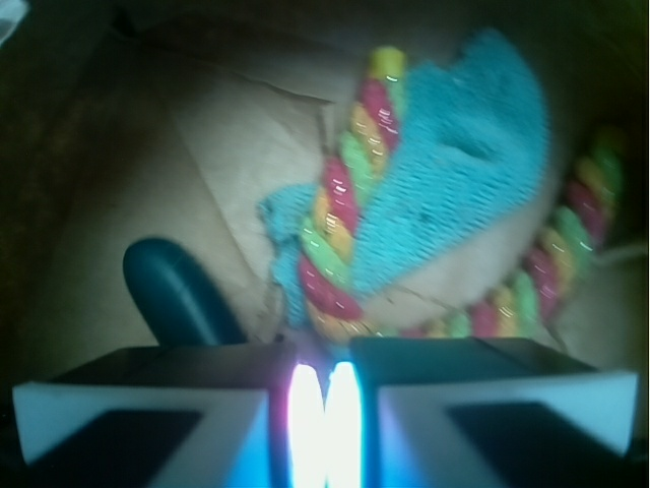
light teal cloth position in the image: (458,173)
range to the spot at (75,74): 12 cm.
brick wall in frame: No.
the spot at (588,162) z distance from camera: 11 cm.
